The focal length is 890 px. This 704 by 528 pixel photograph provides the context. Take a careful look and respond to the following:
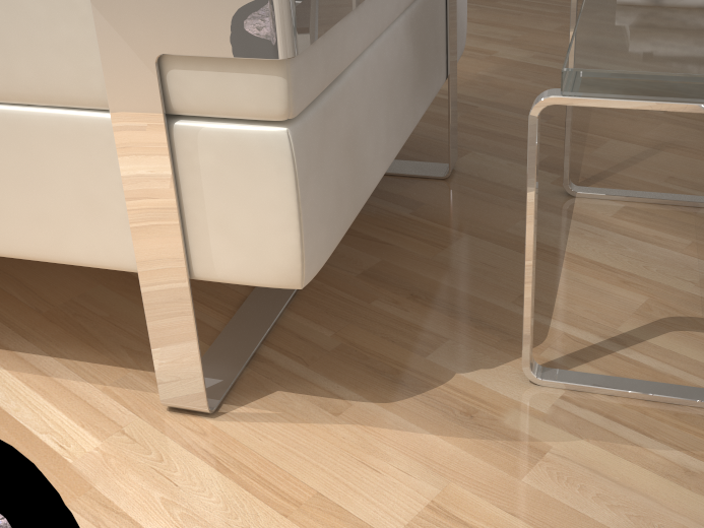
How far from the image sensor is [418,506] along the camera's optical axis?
36.8 inches

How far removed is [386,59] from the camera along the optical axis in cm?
113

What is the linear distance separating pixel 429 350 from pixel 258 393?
0.73 ft

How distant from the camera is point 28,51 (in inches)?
35.3

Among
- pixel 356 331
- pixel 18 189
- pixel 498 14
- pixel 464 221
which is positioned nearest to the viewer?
pixel 18 189

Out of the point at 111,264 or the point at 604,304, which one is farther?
the point at 604,304

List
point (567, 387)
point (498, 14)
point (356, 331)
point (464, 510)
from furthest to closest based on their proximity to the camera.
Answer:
point (498, 14) > point (356, 331) > point (567, 387) > point (464, 510)

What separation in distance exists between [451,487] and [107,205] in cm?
47

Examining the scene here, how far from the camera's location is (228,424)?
3.48 feet

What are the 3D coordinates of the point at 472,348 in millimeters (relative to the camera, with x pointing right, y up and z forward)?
(156, -108, 1158)

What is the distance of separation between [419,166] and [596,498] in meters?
0.84

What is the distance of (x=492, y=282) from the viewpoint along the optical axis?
129 centimetres

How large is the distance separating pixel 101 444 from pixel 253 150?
40cm

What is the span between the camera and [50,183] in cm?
97

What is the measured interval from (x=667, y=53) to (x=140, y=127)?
55 centimetres

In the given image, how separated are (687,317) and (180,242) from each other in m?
0.68

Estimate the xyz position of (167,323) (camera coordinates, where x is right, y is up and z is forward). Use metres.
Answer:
(-0.20, -0.06, 1.01)

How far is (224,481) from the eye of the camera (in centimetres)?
98

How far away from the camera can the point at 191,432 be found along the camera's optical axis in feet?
3.46

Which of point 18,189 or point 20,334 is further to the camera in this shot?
point 20,334

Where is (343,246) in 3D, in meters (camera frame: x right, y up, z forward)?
(-0.01, 0.03, 1.41)

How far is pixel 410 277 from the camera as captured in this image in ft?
4.32

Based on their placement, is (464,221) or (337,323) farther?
(464,221)
